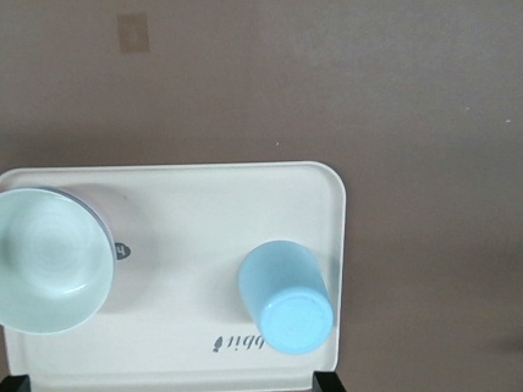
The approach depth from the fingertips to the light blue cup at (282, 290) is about 7 in.
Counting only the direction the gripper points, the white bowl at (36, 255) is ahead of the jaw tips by 9 in.
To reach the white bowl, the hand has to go left.
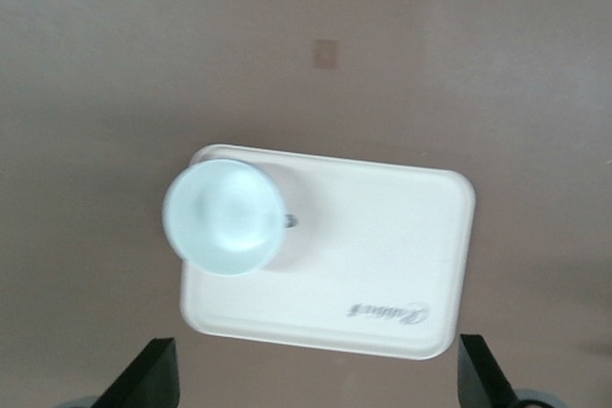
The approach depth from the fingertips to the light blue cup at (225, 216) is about 13 in.
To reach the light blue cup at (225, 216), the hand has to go left.
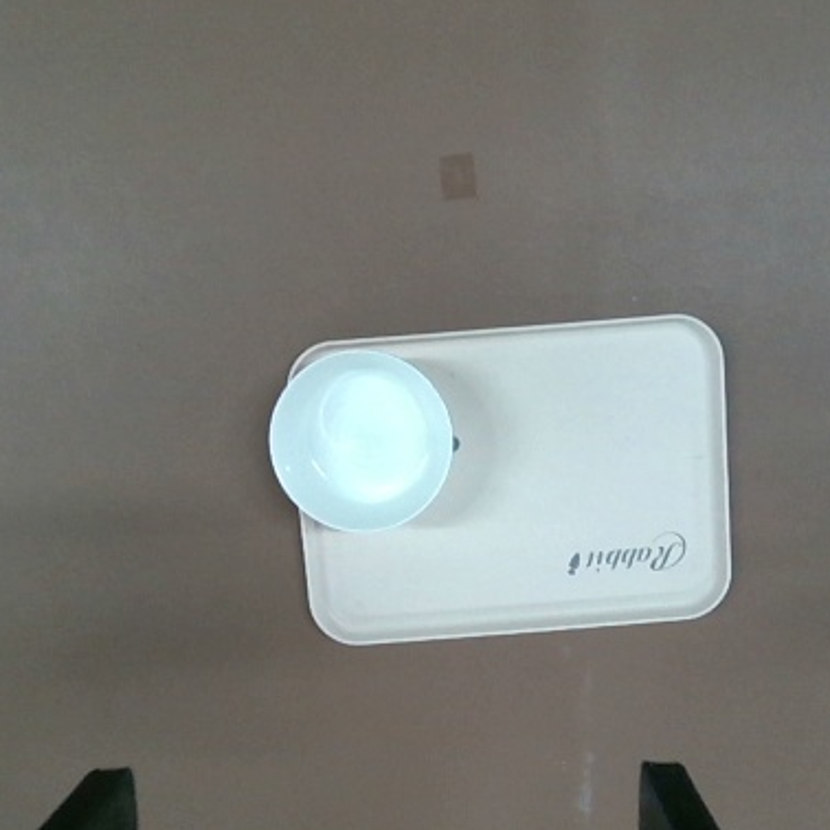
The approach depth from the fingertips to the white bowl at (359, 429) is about 17 in.
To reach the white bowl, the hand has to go left.
